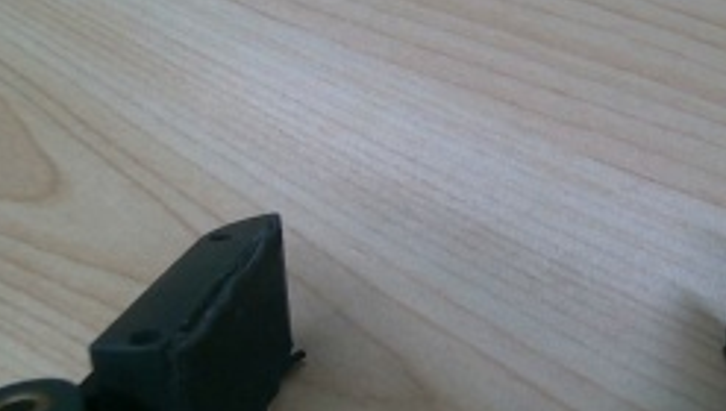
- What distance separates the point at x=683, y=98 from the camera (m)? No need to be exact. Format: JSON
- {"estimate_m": 0.12}
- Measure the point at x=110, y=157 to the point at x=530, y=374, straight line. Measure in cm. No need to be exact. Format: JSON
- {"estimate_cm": 9}
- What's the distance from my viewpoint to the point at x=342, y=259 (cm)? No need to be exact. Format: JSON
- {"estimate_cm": 11}
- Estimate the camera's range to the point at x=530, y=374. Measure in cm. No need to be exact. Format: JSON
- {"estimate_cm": 10}
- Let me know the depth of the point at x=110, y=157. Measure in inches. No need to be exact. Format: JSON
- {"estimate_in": 5}
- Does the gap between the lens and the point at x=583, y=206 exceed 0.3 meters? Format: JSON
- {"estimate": false}
